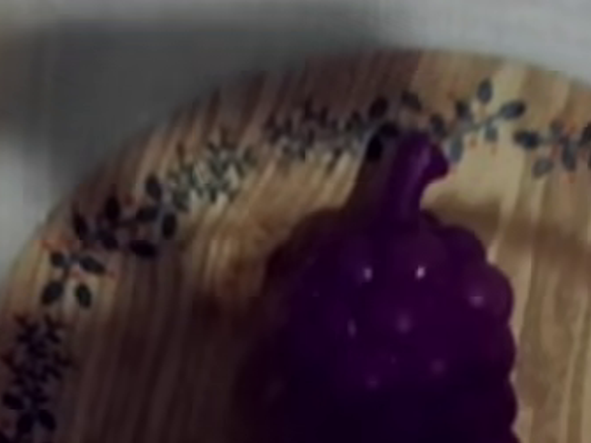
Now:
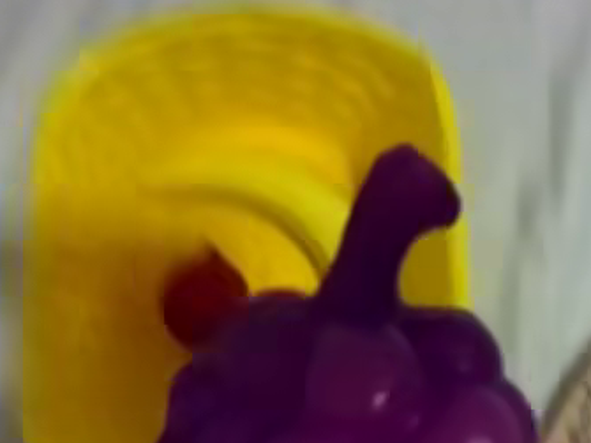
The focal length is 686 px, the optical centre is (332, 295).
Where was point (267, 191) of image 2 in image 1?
out of view
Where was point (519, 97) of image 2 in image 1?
out of view
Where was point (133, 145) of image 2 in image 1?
out of view
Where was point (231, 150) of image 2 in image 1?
out of view
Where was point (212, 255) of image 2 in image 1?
out of view
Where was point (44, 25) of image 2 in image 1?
out of view
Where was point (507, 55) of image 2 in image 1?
out of view
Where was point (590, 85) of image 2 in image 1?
out of view
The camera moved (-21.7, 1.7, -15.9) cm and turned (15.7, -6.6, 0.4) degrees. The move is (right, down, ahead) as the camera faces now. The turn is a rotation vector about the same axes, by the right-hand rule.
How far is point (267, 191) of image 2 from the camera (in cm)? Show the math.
Same point in image 1: out of view, so can't triangulate
Depth ≈ 38.4 cm
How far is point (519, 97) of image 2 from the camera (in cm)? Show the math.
Same point in image 1: out of view, so can't triangulate
Depth ≈ 40.3 cm
